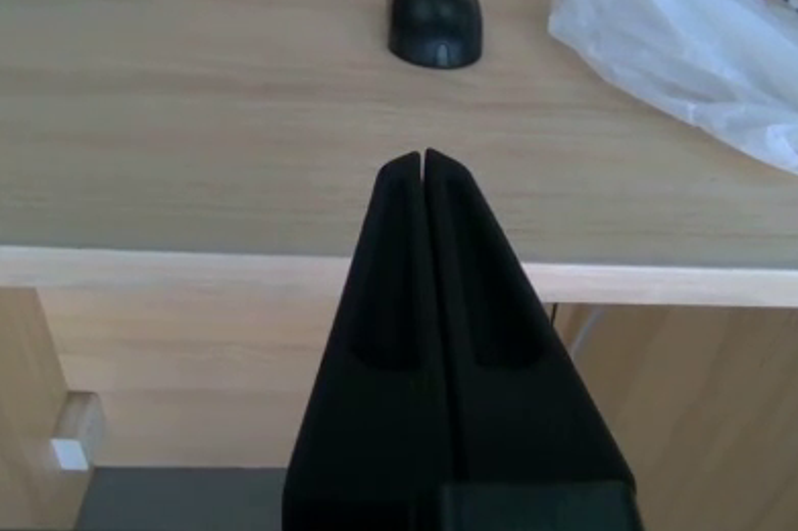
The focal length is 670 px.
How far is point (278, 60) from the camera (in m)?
0.34
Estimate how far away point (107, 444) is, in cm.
107.5
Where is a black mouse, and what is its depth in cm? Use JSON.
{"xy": [437, 23], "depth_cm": 34.5}
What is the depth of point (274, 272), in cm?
22.4
